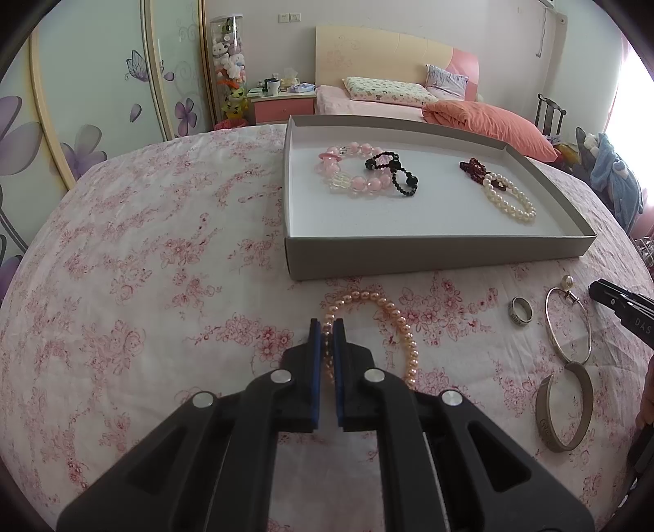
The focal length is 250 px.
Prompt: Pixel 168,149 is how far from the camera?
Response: 28.8 centimeters

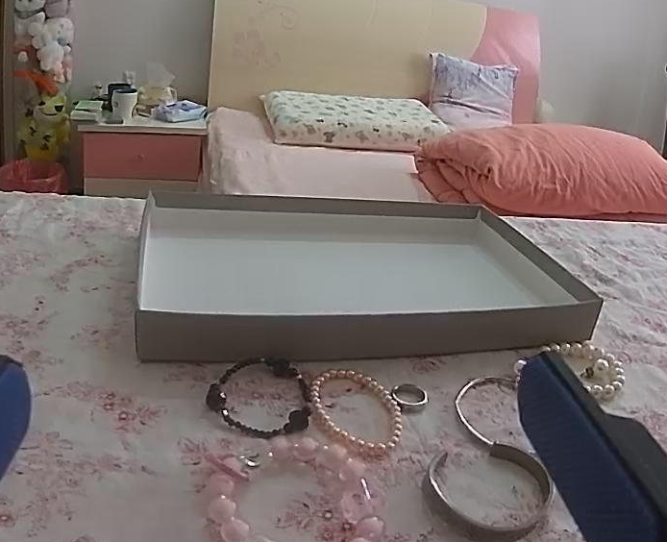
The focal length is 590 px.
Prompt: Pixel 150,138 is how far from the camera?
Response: 200.6 centimeters

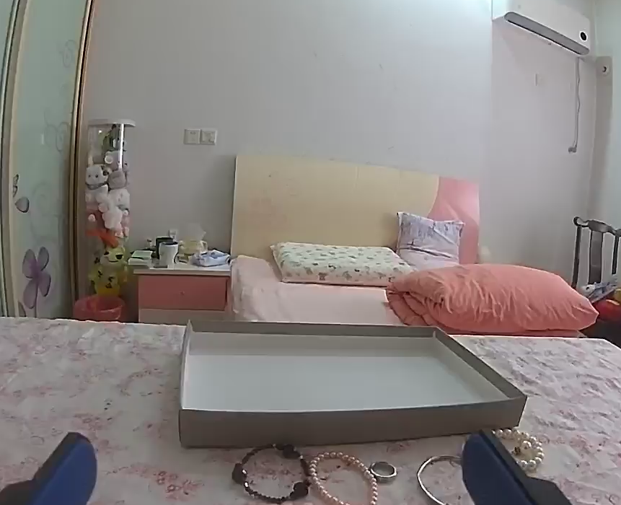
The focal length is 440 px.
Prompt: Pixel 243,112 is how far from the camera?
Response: 236.3 centimeters

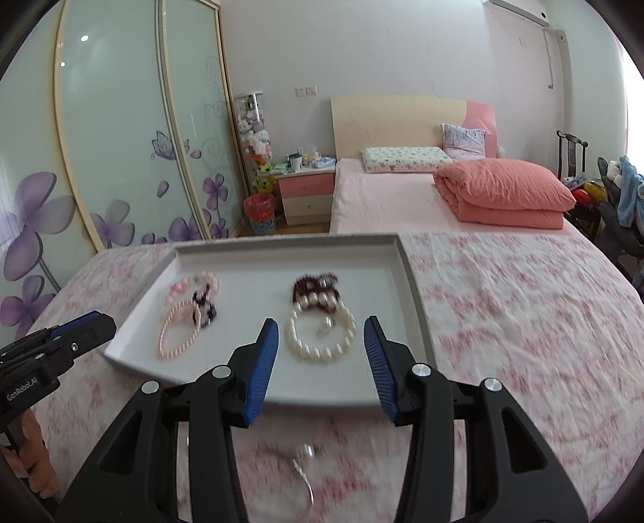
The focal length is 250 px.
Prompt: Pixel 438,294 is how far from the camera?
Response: 24.9 centimeters

